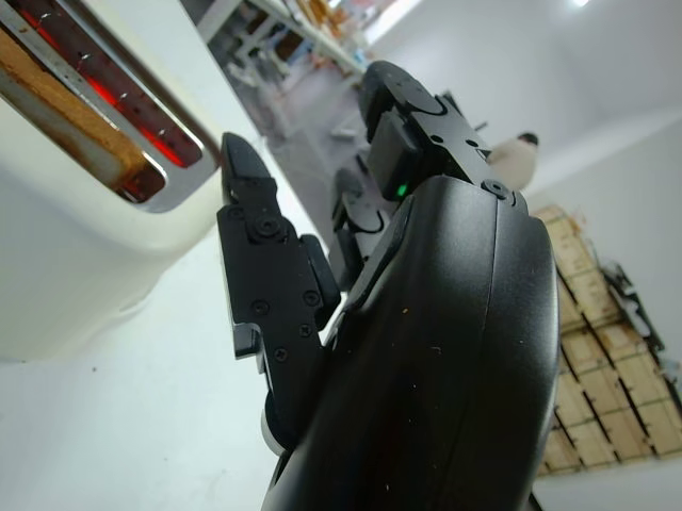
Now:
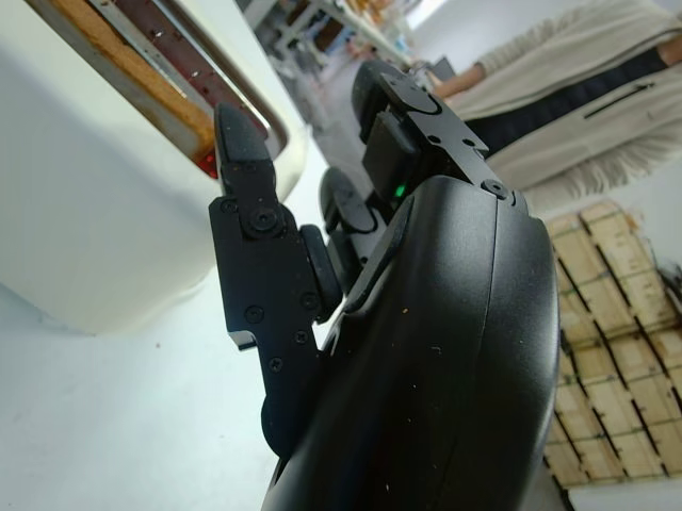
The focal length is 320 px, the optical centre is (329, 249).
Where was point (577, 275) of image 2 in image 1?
hidden
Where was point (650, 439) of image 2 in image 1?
[602, 428]
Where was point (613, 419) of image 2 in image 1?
[567, 411]
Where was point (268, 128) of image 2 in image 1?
[201, 147]
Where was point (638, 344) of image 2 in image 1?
[586, 339]
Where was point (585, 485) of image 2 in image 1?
[545, 477]
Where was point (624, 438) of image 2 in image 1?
[579, 428]
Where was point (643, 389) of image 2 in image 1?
[592, 380]
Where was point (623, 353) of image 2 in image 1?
[573, 348]
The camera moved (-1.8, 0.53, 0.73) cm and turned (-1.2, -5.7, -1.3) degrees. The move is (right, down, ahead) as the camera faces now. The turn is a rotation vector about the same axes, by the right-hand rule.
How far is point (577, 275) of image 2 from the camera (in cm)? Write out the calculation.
Same point in image 1: hidden, so can't triangulate
Estimated depth ≈ 236.9 cm
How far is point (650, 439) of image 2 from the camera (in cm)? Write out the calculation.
Same point in image 1: (602, 428)
Lens distortion: too large to triangulate
Estimated depth ≈ 219.1 cm
